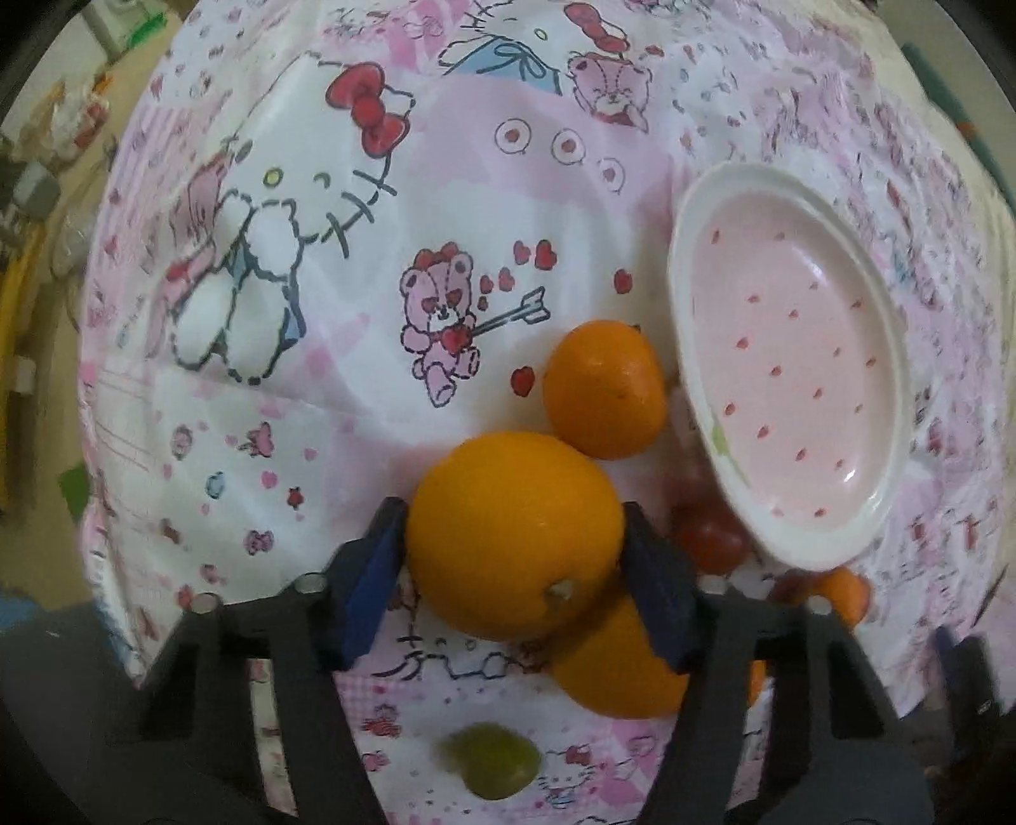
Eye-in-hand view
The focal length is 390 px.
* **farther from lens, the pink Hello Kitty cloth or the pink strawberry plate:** The pink strawberry plate
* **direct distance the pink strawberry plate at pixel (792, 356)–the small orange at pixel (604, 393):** 5 inches
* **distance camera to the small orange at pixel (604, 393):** 4 inches
